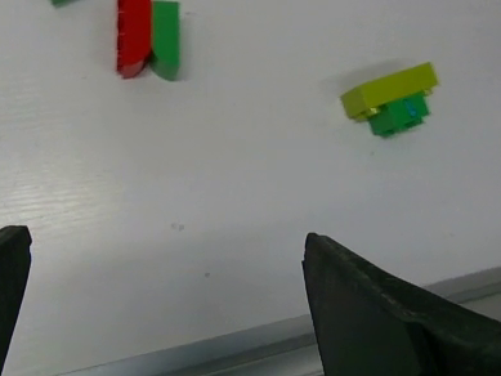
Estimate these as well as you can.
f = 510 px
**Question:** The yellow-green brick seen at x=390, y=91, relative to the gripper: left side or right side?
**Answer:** Right

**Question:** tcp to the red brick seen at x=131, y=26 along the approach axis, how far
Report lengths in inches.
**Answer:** 8.5 inches

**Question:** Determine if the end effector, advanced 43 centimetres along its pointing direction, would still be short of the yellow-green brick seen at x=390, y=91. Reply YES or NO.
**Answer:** NO

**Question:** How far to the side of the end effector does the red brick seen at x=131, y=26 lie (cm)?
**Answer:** 3.1 centimetres to the left

